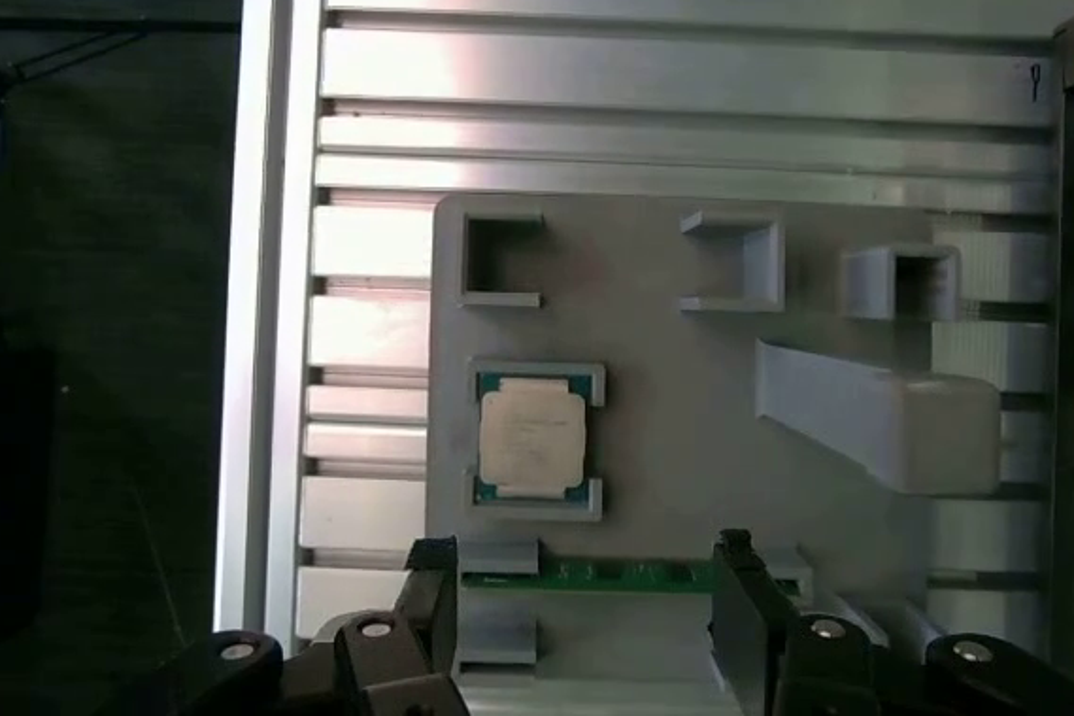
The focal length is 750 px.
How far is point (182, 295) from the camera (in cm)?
119.7
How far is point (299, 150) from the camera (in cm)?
33.5
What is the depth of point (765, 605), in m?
0.12
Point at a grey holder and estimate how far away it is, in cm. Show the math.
Position in the image: (923, 431)
Edge pixels: (868, 471), (886, 369)
Span in pixels = √((886 − 868)² + (471 − 369)²) = 104 px
Real span ≈ 2.8 cm
Distance = focal length × real span ÷ span in pixels = 750 × 2.8 ÷ 104 = 20.2 cm
